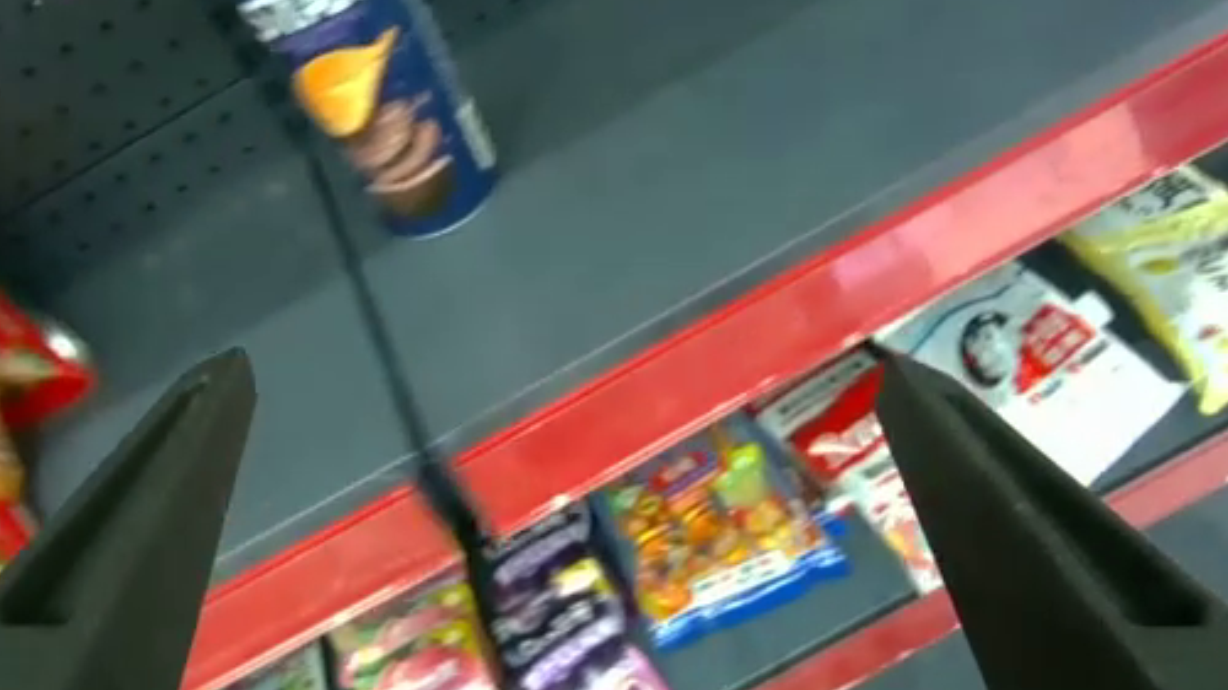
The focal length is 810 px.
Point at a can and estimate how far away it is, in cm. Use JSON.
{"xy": [332, 11], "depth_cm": 31.6}
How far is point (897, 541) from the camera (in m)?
0.636
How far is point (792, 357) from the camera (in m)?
0.306
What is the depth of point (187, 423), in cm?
10.6
